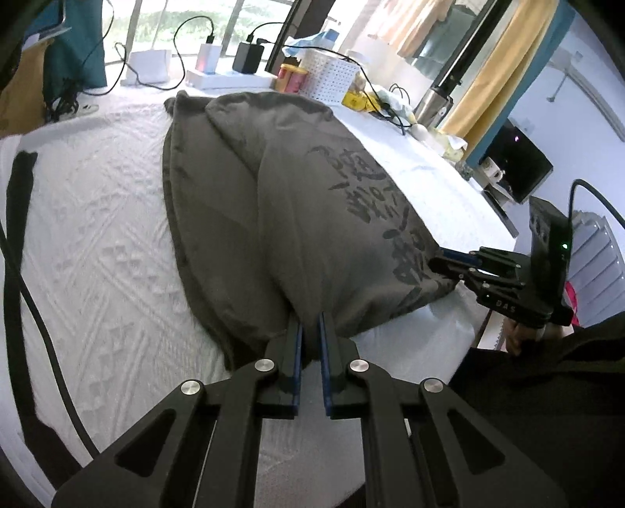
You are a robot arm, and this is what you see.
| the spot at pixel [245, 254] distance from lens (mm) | 149 |
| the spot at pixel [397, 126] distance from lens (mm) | 530 |
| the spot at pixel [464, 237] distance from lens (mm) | 311 |
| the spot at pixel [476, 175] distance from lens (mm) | 954 |
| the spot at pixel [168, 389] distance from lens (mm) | 90 |
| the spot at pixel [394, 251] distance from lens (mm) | 212 |
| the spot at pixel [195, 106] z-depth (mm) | 226 |
